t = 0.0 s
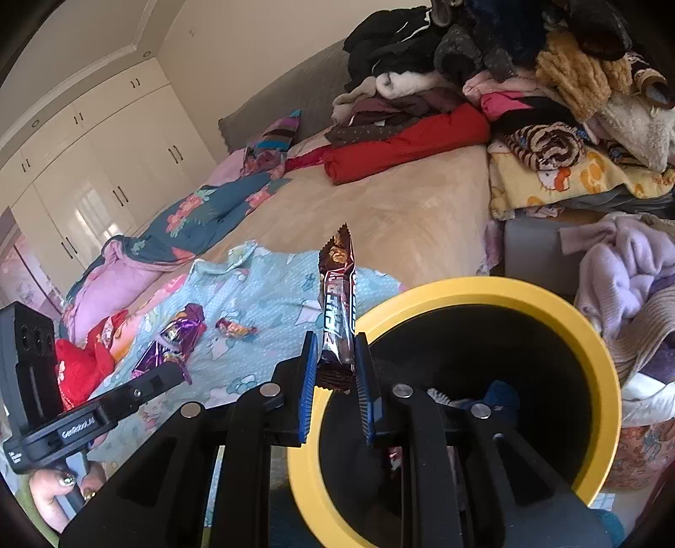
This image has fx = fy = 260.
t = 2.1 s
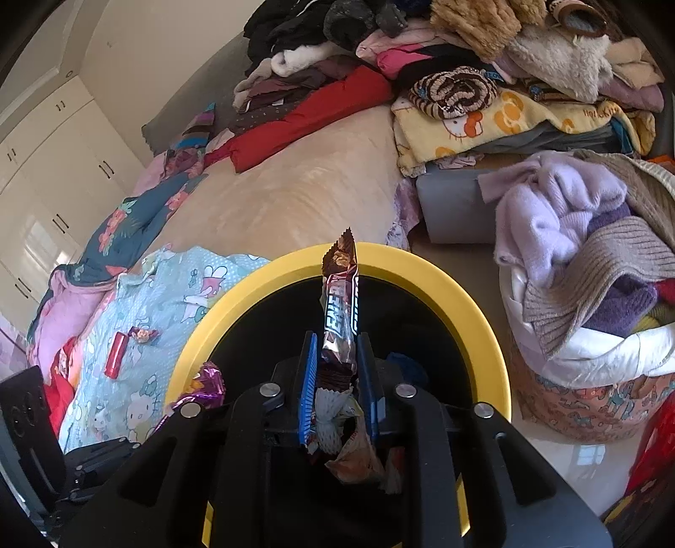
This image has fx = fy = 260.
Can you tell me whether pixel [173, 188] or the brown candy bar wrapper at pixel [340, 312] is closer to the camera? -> The brown candy bar wrapper at pixel [340, 312]
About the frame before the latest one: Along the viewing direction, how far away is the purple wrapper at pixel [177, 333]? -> 17.0 cm
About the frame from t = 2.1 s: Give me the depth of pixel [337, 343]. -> 11.4 cm
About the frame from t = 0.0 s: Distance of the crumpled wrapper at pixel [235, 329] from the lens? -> 37.4 cm
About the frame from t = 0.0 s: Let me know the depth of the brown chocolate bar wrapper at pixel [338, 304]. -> 12.7 cm
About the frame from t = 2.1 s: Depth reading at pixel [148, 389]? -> 25.7 cm
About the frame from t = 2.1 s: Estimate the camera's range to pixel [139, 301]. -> 42.1 cm
